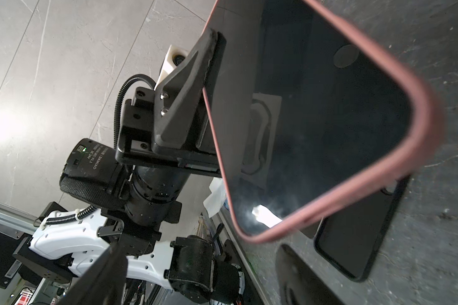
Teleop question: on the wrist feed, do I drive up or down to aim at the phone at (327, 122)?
up

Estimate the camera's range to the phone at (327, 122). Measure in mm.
59 mm

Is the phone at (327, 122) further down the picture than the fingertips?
no

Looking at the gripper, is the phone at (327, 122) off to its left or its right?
right

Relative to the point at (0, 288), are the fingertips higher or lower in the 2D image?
higher

